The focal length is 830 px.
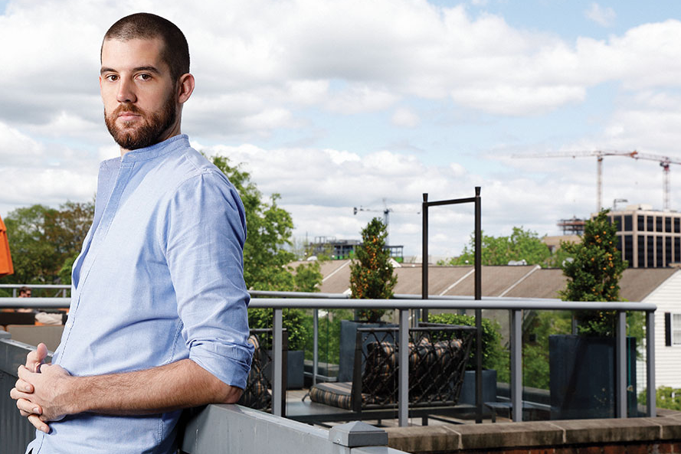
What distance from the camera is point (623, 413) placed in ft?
25.5

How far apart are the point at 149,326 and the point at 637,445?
6.71 metres

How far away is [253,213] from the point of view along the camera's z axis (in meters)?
48.6

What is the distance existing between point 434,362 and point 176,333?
224 inches

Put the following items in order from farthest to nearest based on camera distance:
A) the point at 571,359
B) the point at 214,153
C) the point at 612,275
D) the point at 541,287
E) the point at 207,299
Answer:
the point at 541,287, the point at 214,153, the point at 612,275, the point at 571,359, the point at 207,299

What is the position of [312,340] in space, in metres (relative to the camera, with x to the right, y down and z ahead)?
(-0.24, 0.99, 7.35)

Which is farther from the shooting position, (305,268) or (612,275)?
(305,268)

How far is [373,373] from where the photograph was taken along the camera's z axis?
274 inches

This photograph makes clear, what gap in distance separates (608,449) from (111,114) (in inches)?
257

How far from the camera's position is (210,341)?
1.63m

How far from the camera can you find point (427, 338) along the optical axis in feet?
24.1

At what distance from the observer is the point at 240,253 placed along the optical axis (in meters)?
1.67

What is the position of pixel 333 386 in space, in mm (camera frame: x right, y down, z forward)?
(-61, 1360, 7184)

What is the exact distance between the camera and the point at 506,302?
7.36 m

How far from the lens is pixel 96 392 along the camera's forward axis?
167 cm

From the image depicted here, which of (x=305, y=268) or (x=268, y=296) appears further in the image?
(x=305, y=268)

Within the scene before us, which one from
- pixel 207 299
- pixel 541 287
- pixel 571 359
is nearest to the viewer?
pixel 207 299

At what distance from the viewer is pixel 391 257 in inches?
523

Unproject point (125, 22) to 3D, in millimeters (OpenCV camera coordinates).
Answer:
(-494, -469, 1880)

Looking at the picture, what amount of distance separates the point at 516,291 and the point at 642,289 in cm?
870

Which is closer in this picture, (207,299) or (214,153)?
(207,299)

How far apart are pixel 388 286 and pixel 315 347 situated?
5264 millimetres

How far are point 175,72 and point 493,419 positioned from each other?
6045 millimetres
